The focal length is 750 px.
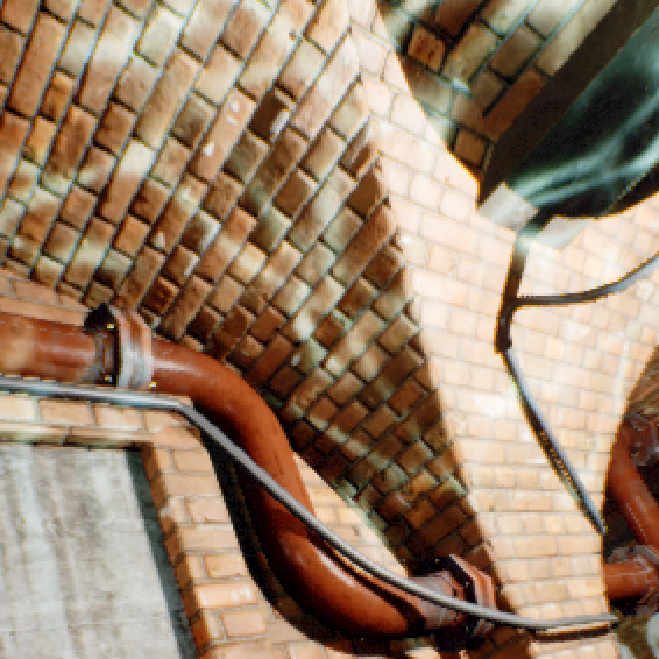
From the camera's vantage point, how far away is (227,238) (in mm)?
2683

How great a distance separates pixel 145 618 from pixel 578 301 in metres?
1.80

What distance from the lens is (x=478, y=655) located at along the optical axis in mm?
2731

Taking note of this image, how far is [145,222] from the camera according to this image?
2672mm

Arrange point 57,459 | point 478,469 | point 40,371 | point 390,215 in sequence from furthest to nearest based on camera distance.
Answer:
point 478,469 > point 390,215 > point 40,371 > point 57,459

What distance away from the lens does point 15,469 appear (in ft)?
6.90

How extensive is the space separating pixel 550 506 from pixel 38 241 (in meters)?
2.20

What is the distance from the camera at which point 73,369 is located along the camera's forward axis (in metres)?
2.42

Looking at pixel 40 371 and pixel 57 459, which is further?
pixel 40 371

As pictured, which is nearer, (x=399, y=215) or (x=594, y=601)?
(x=399, y=215)

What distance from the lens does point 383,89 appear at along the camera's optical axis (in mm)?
2421

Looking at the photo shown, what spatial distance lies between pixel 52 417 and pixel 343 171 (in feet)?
3.84

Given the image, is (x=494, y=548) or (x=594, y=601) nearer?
(x=494, y=548)

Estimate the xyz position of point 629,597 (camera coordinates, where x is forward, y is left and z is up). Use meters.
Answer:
(3.54, -1.53, -1.36)

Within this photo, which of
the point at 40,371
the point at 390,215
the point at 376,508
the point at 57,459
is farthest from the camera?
the point at 376,508

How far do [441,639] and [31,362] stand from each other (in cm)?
175

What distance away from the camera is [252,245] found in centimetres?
269

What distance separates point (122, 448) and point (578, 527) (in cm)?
197

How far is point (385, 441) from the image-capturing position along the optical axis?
112 inches

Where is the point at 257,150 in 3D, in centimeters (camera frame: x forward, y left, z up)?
(251, 22, 52)

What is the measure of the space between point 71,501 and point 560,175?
1.97 metres

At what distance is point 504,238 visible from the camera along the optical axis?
2899 millimetres

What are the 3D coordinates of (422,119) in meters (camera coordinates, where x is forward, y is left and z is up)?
(2.54, -0.30, 0.62)
